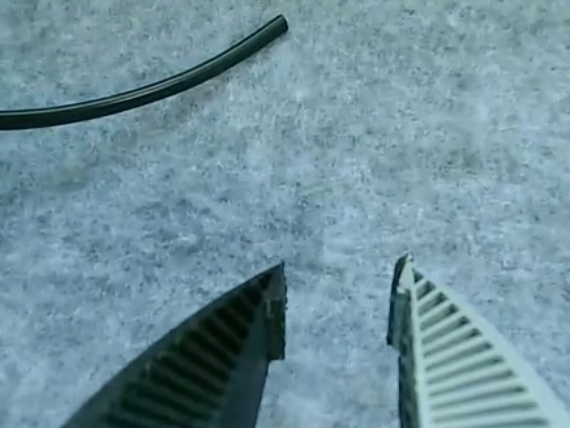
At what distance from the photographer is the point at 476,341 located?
0.330 feet

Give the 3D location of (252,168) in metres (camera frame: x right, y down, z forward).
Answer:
(-0.008, -0.012, 0.153)

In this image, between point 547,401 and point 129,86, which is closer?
point 547,401

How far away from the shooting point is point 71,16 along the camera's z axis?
163 millimetres

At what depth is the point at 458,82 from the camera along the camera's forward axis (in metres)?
0.150

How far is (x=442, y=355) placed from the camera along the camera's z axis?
98 mm

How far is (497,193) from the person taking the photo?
146mm

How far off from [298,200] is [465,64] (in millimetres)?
56

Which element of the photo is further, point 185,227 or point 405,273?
point 185,227

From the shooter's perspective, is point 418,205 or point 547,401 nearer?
point 547,401

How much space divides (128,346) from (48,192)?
0.149 feet

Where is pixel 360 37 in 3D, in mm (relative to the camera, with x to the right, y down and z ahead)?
(20, -47, 154)

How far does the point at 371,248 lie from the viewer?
0.147 meters

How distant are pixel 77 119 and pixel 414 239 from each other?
0.291 feet

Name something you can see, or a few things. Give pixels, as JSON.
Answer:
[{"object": "black cord", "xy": [89, 107]}]

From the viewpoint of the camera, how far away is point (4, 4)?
165 millimetres

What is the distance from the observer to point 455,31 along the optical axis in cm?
15.1

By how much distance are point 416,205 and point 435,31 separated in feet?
0.151
